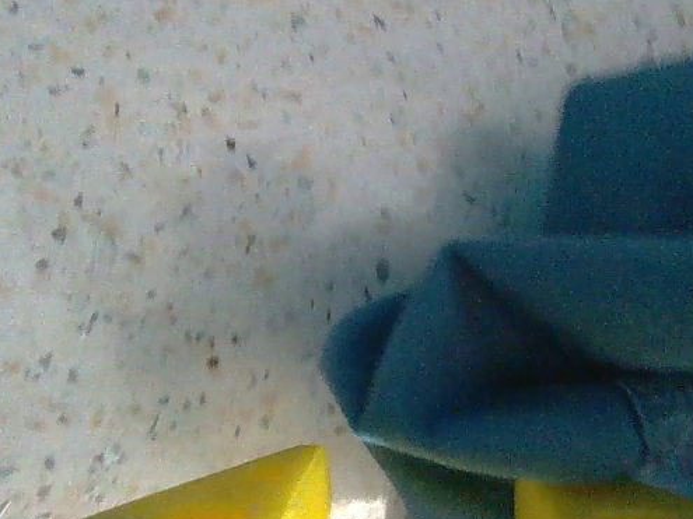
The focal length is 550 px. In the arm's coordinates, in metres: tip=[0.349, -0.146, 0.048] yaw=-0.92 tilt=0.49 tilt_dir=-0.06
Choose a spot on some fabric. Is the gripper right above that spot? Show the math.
Fabric: pixel (653, 301)
Where the gripper would land: (421, 479)
Offset right in the image ≈ 0.018 m
Offset up in the image ≈ 0.034 m
Image right, in the arm's axes = (cos(yaw), sin(yaw)) = (cos(-0.92), sin(-0.92)) = (0.606, -0.796)
Image up, in the arm's axes = (-sin(yaw), cos(yaw)) = (0.796, 0.606)
Move = offset right × image right + offset up × image up = 0.018 × (0.606, -0.796) + 0.034 × (0.796, 0.606) = (0.038, 0.006) m
Target = tip + move = (0.349, -0.146) + (0.038, 0.006) = (0.387, -0.140) m
Length of the move = √(0.038² + 0.006²) = 0.038 m
Lined up (within 0.02 m)? 0.038 ≥ 0.02, so no
